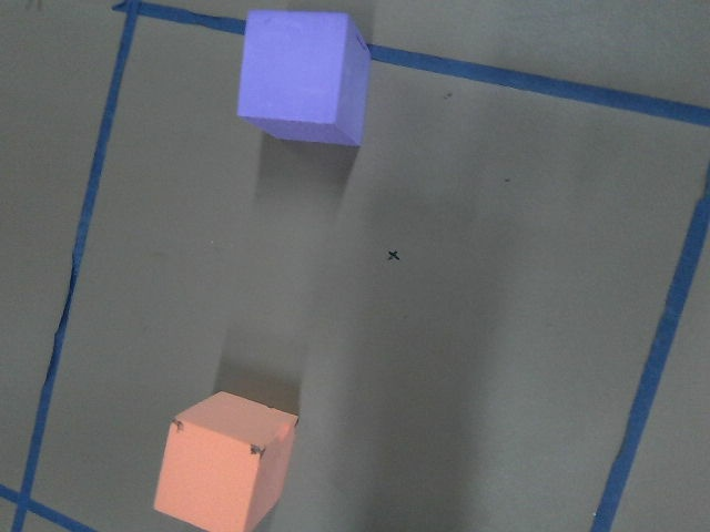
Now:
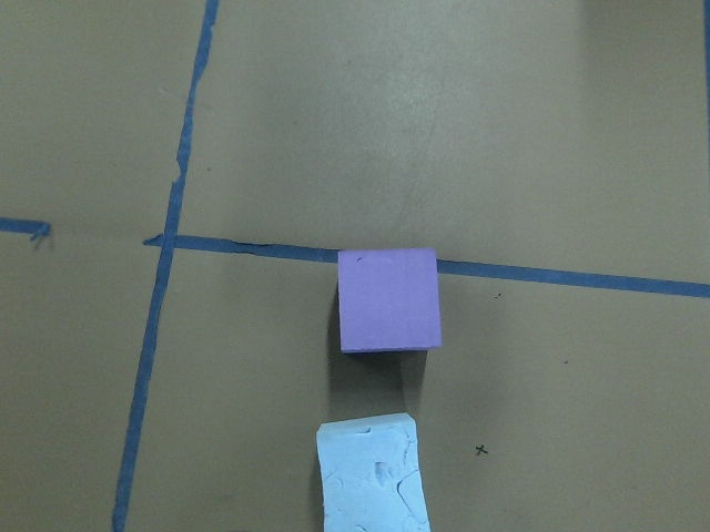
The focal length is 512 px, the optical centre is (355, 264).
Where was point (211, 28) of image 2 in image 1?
out of view
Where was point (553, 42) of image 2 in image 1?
out of view
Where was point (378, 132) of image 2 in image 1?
out of view
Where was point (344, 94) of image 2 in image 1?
out of view
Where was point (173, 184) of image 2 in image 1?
out of view
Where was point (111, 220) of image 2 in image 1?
out of view
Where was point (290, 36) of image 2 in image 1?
out of view
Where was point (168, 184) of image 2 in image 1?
out of view
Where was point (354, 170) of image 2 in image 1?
out of view
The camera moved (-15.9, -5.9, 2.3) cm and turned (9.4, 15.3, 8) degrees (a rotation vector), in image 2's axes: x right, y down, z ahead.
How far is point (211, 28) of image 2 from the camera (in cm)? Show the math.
Same point in image 1: out of view, so can't triangulate
Depth: about 33.2 cm
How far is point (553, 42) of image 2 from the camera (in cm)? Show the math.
Same point in image 1: out of view, so can't triangulate
Depth: about 33.7 cm
